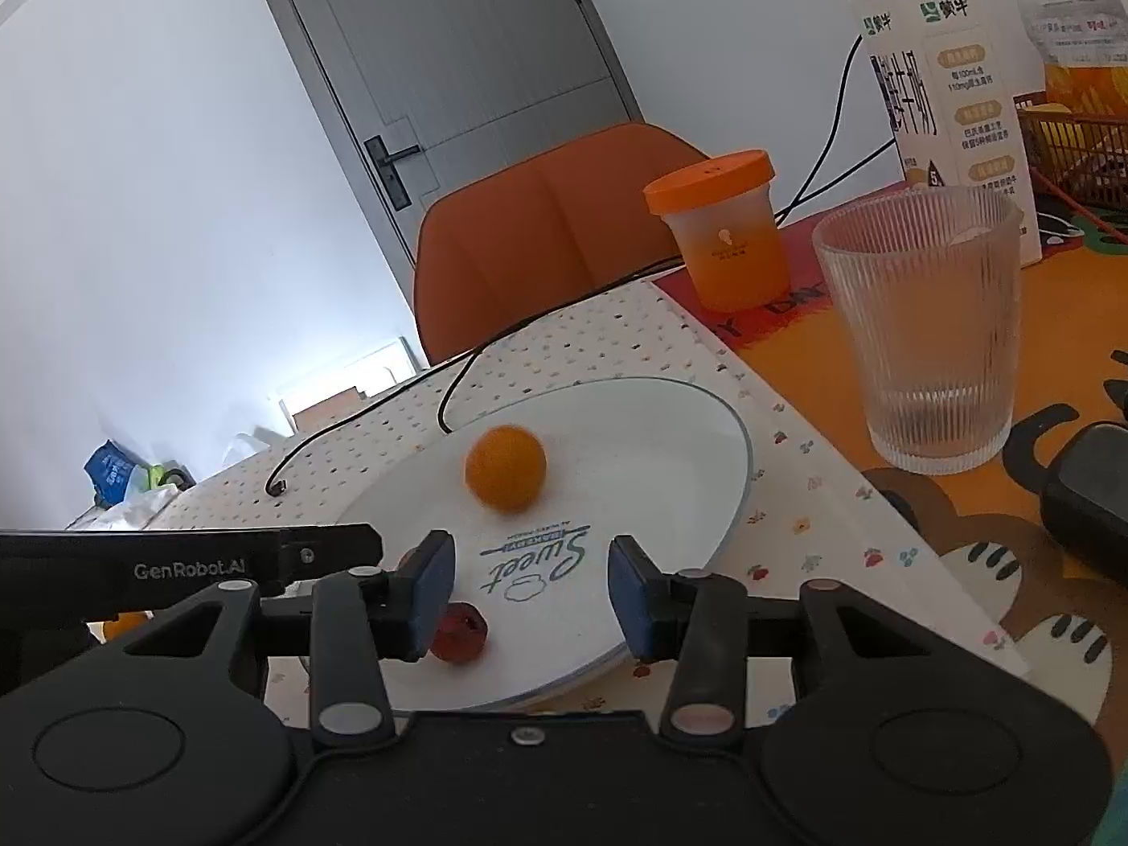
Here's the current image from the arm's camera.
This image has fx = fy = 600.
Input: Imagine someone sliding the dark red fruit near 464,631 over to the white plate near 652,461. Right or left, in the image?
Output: right
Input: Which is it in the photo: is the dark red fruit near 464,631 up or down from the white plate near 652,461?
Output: down
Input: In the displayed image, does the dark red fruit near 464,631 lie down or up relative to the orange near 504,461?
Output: down
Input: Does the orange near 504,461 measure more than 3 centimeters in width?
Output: yes
